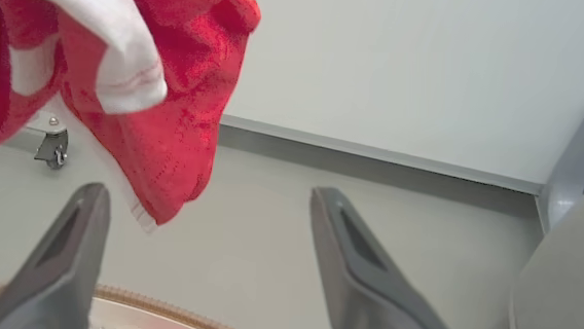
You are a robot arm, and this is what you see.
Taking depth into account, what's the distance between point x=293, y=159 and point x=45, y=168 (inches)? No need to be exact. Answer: 16 inches
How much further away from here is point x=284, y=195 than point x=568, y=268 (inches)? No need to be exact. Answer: 13 inches
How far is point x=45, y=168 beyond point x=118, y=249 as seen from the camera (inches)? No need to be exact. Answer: 4 inches
